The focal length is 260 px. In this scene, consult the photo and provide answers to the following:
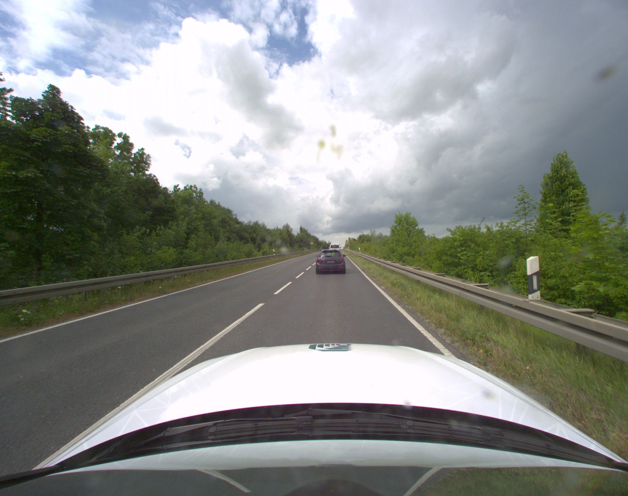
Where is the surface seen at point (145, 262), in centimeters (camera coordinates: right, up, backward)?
(-783, -68, -1258)

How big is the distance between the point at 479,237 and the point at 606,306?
13.1 feet

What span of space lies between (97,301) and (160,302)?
1.60 meters

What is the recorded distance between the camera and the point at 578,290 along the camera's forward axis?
4.78m

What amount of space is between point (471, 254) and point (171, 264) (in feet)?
46.8

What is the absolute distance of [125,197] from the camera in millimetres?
16816

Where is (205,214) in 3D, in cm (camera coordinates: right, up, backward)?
(-1326, 412, -3266)

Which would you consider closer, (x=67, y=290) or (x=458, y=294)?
(x=458, y=294)

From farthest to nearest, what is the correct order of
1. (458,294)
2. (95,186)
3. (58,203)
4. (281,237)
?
(281,237), (95,186), (58,203), (458,294)

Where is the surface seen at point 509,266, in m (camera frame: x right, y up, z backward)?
(5.40, -0.52, -6.89)

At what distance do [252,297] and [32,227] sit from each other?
6.82 metres

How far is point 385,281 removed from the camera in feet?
33.2

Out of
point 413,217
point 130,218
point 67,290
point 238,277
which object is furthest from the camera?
point 413,217

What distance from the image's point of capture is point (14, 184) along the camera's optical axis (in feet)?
25.3

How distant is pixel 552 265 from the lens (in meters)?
5.50

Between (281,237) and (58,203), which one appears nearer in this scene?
(58,203)

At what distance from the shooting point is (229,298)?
8279 millimetres

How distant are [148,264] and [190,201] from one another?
70.1ft

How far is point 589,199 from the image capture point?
9.73m

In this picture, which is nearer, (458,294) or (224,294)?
(458,294)

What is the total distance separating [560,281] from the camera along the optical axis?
17.3 feet

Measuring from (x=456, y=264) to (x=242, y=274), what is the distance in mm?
11462

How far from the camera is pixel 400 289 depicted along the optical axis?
804 centimetres
